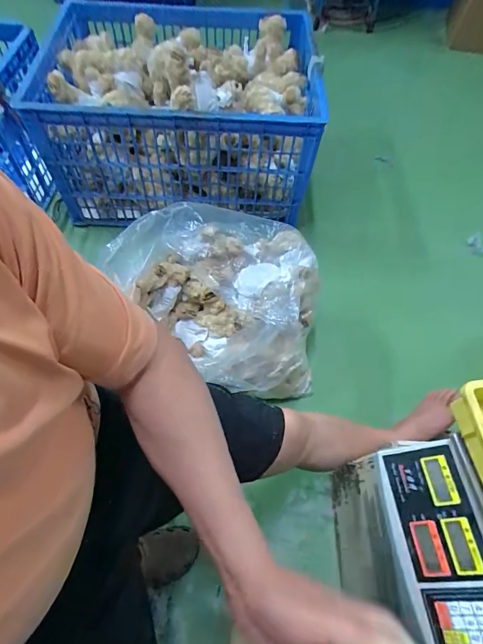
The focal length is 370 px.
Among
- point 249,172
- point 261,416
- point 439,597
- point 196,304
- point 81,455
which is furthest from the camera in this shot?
point 249,172

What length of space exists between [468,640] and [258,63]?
4.802 feet

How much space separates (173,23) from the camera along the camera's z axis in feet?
4.093

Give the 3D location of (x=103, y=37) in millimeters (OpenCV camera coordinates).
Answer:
(-445, -919, 1183)

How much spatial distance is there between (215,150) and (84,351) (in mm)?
915

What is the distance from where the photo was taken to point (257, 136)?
1045mm

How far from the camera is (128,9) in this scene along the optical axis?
3.720 ft

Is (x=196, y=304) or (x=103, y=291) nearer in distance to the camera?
(x=103, y=291)

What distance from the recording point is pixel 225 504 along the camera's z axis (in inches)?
13.32

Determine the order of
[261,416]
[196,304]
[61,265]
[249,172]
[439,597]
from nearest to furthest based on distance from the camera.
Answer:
[61,265], [439,597], [261,416], [196,304], [249,172]

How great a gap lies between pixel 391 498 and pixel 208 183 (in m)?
1.006

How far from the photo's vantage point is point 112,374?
1.069 ft

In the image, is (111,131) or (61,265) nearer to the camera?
(61,265)

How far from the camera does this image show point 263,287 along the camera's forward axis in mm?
855

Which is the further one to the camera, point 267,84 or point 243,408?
point 267,84

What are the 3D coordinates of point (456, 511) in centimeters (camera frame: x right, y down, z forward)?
(28.1, 24.7, 47.8)

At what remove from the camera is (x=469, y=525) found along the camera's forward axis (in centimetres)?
46.7

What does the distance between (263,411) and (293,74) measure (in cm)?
107.7

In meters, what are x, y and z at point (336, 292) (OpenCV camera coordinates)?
(0.441, -0.137, 1.706)

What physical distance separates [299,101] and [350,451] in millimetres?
1035

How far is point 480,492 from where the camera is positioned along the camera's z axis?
18.36 inches

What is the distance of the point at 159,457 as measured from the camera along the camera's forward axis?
0.367 metres

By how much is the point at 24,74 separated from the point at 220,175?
0.685 m
